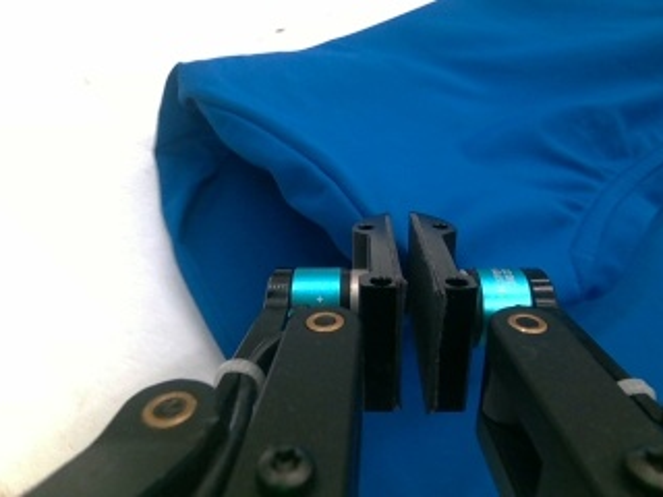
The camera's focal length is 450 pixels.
Input: Relative to the camera, is the spot at pixel (69, 218) farther off than the spot at pixel (508, 32)? True or false?
Output: False.
Input: Relative to the camera, is the spot at pixel (558, 338) farther off than the spot at pixel (106, 421)? True or false?
Output: False.
Input: Relative to the camera, is the spot at pixel (212, 317) farther off than the spot at pixel (512, 40)? True or false?
Output: False.
Input: How far do you reckon the spot at pixel (106, 421) is from the spot at pixel (69, 218)?
Output: 0.077 m.
Input: Tell me how far into the scene the spot at pixel (529, 150) sits, measured from the camera.
Output: 0.184 m.
Input: Measure the spot at pixel (529, 150) to the spot at pixel (512, 40), straight line.
Output: 0.059 m.
Input: Determine the distance from the spot at pixel (558, 338) to the spot at pixel (212, 317).
Output: 0.115 m.
